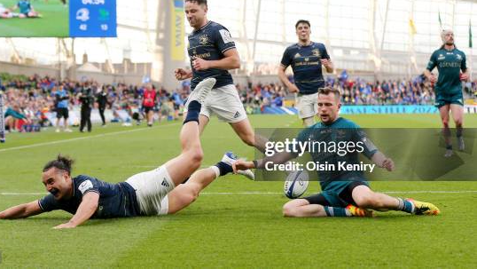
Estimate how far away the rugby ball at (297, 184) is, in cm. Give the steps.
Opposite edges: (296, 170), (296, 198)
True size ≈ 26.4 cm
Size in pixels = 198 - 170 = 28 px
Focal length ≈ 770 px
Depth = focal length · true size / size in pixels = 770 · 26.4 / 28 = 726.0 cm
